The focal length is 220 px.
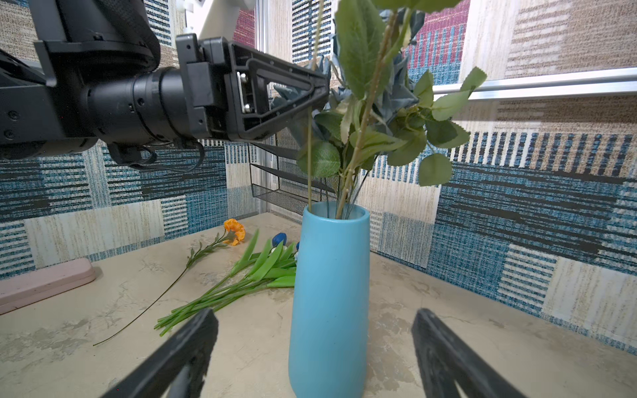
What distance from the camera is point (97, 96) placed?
0.18 m

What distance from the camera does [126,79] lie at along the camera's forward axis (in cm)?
18.5

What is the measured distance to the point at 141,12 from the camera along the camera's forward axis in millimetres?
191

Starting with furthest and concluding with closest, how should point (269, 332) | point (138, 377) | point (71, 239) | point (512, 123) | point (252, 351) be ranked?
point (71, 239)
point (512, 123)
point (269, 332)
point (252, 351)
point (138, 377)

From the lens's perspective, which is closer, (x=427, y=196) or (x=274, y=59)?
(x=274, y=59)

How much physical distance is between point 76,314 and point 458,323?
65.2cm

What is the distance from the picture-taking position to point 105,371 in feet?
0.96

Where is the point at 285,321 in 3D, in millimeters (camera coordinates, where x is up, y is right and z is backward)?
(-200, -49, -380)

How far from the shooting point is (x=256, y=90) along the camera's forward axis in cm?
18.4

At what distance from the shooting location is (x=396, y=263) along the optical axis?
1.889 ft

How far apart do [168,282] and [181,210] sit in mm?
310

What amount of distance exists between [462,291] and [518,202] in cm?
20.2

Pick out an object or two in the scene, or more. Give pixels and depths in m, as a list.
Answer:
- blue vase (328, 293): 0.222 m

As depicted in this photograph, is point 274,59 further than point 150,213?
No

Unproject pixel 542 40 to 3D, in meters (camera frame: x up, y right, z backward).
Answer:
(0.247, 0.386, -0.379)

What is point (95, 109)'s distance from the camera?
18.4 centimetres

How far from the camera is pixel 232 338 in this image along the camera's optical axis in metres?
0.34

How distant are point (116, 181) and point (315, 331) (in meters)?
0.66
